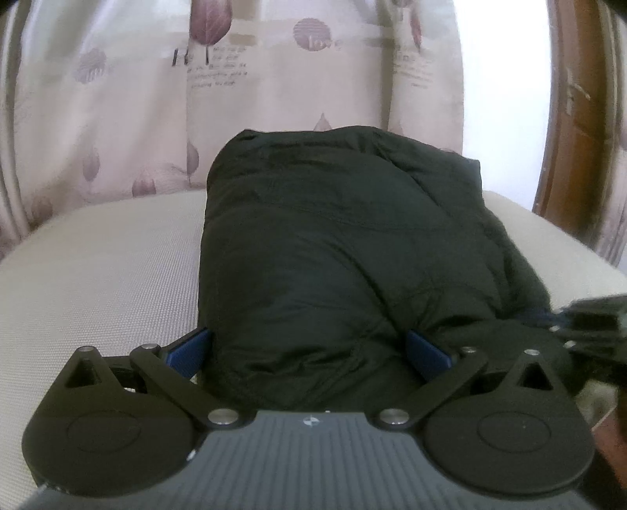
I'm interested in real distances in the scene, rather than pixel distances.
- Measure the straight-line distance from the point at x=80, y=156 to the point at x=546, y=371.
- That's roughly 75.3 cm.
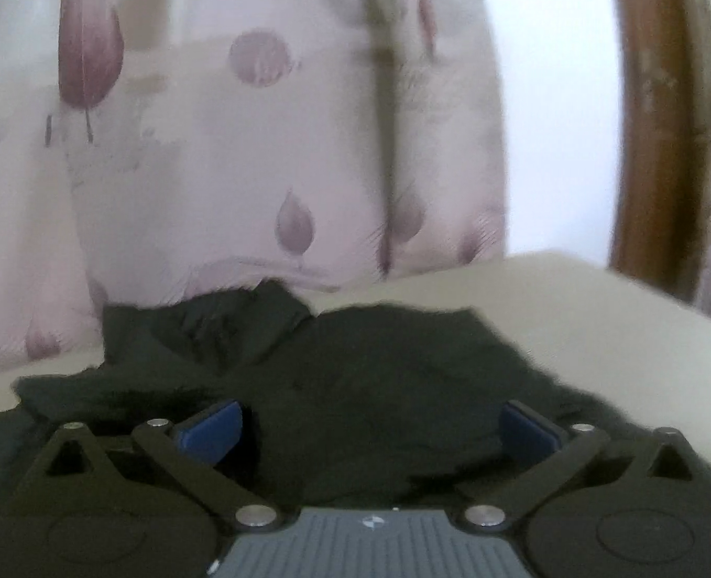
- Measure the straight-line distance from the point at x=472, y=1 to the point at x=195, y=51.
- That's roughly 44.0 cm.
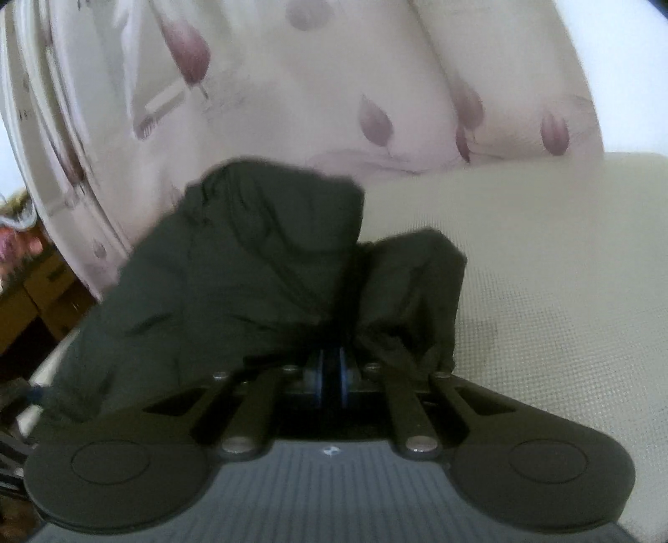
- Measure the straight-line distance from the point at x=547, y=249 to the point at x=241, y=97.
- That's roughly 51.3 cm.
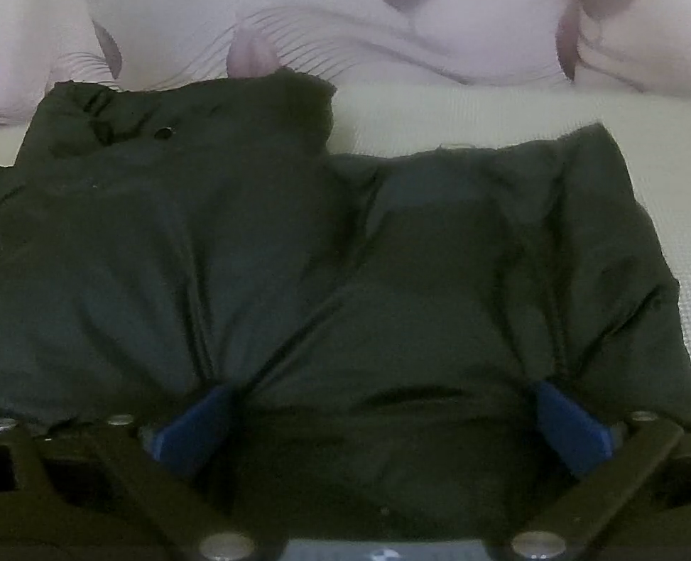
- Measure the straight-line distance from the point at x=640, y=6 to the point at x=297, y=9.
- That's roughly 27.5 cm.
